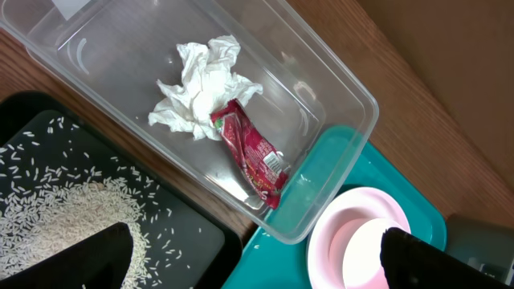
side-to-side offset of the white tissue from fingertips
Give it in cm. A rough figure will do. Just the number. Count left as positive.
+6

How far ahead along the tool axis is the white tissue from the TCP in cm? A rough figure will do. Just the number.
20

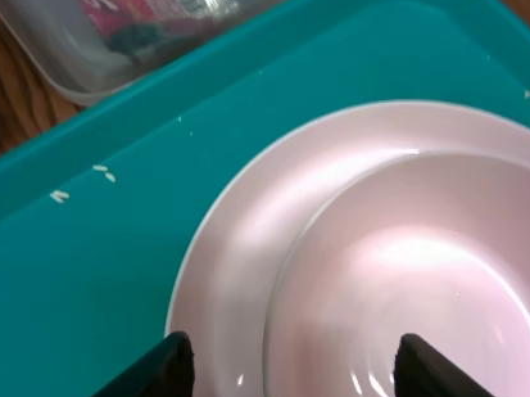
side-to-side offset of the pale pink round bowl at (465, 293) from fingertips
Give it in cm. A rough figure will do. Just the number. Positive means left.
-7

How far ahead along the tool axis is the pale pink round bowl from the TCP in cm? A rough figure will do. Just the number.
6

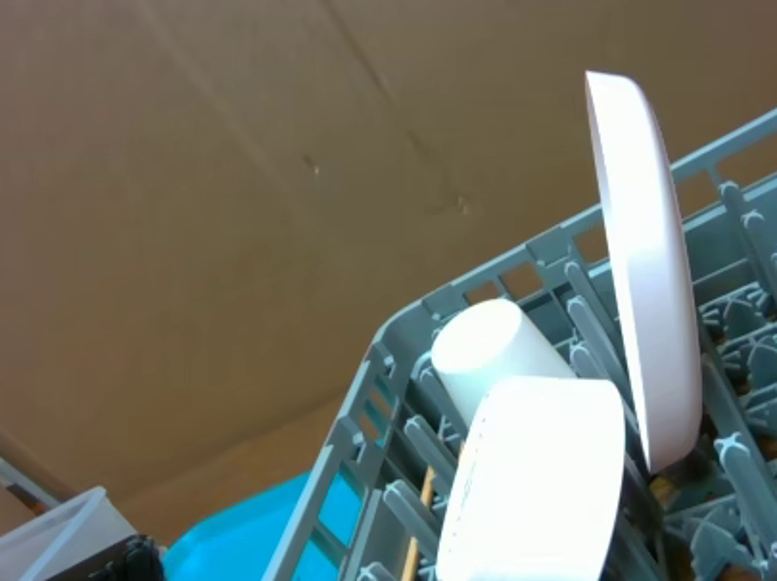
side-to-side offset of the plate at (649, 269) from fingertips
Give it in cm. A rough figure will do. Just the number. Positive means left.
-6

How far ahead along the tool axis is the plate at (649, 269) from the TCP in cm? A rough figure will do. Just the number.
12

